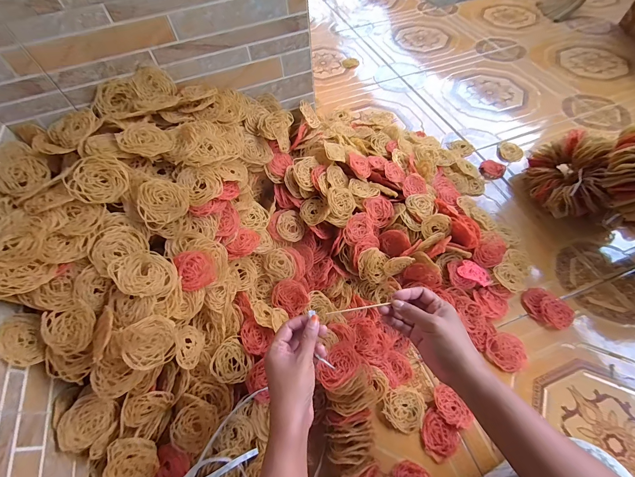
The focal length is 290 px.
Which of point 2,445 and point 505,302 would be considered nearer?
point 2,445

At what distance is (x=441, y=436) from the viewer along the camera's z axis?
1.420ft

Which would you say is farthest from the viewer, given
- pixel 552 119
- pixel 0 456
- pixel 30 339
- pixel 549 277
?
pixel 552 119

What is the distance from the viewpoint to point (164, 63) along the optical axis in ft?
1.510

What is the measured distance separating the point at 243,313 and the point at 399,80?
0.908m

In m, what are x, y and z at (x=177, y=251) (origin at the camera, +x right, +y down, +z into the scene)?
(-0.196, 0.018, 0.406)

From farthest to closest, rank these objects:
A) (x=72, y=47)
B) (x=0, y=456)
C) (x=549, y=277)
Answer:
(x=549, y=277) > (x=72, y=47) > (x=0, y=456)

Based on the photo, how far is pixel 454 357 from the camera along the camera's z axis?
33.3cm

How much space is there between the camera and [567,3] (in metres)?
1.139

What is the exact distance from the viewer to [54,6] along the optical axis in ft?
1.208

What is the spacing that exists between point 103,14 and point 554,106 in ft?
3.625

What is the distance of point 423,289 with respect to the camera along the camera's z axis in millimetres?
407

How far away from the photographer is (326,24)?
1224 mm

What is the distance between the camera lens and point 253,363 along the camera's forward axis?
0.446 metres

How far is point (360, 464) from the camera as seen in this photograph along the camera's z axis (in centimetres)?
38.8

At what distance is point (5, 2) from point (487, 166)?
35.15 inches

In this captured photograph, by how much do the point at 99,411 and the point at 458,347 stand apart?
0.460 m

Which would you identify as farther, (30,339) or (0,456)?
(30,339)

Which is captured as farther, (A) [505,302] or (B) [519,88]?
(B) [519,88]

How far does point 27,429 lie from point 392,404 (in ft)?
1.526

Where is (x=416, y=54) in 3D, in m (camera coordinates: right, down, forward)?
(0.361, -0.672, 1.060)

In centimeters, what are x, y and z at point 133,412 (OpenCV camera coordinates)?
(-24.3, 22.9, 38.2)

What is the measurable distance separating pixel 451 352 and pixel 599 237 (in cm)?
51.8
